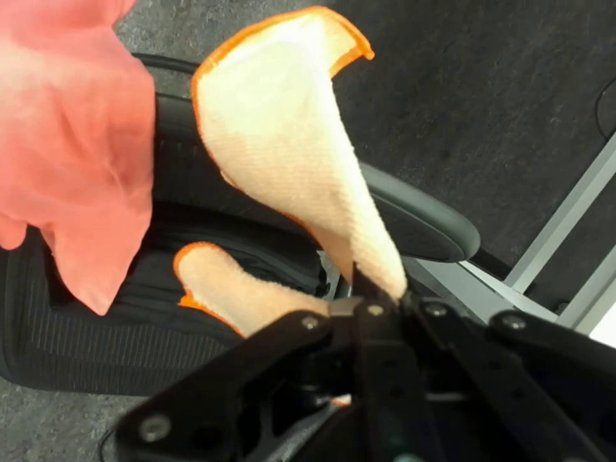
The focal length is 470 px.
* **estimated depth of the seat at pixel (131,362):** 90.9 cm.
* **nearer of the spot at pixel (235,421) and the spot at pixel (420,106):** The spot at pixel (235,421).
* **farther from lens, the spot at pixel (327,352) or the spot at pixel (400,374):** The spot at pixel (327,352).
